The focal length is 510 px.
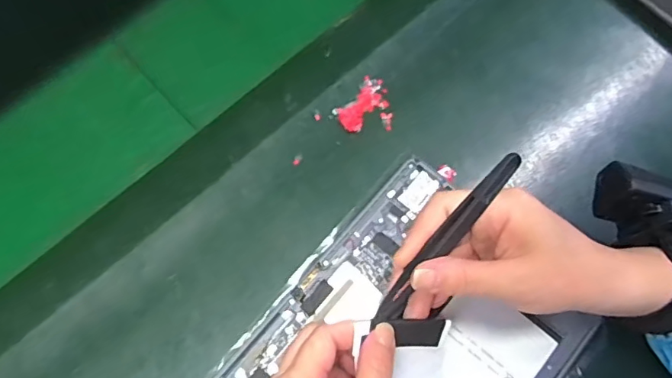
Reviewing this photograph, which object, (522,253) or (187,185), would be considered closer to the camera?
(522,253)

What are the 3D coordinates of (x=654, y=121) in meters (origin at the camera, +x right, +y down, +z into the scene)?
(0.250, -0.052, 0.408)

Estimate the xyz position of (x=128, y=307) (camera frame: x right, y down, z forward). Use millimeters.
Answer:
(-147, 84, 358)

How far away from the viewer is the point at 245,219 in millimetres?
384

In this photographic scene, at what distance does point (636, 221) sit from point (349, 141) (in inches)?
7.94

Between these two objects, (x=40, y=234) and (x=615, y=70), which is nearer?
(x=40, y=234)

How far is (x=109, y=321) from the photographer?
35.4 centimetres

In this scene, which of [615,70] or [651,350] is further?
[615,70]

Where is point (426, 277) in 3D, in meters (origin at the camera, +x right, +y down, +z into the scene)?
(0.045, 0.045, 0.255)

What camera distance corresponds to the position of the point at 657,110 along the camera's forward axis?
1.351ft

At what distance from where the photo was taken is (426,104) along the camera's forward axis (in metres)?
0.41

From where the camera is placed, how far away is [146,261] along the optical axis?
0.37m

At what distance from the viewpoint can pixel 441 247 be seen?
0.857ft

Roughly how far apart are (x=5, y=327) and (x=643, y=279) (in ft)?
1.35

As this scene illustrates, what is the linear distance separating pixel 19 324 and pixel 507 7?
455 millimetres

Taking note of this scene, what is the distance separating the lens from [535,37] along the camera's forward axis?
0.44m

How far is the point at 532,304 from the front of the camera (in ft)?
0.85

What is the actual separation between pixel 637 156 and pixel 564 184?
0.06 metres

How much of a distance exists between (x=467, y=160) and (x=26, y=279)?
1.116ft

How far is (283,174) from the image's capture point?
15.49 inches

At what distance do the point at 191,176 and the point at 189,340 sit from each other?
122 millimetres

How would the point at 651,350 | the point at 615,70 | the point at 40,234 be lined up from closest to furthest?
the point at 651,350 < the point at 40,234 < the point at 615,70

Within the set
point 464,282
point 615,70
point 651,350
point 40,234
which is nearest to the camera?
point 464,282
